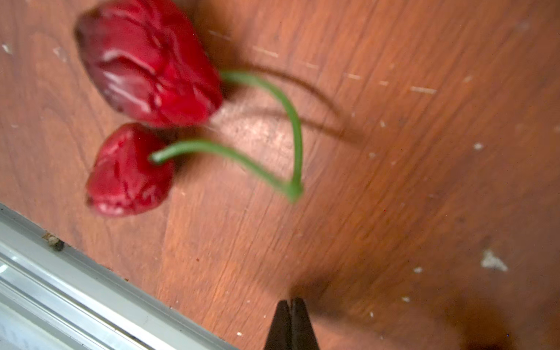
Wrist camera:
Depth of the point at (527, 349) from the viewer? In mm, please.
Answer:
74
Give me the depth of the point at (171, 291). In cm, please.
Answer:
12
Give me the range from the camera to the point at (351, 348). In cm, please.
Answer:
10
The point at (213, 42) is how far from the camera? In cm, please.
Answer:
7
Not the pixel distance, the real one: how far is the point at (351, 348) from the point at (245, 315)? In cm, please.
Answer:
5
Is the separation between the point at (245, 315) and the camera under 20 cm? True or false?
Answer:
true
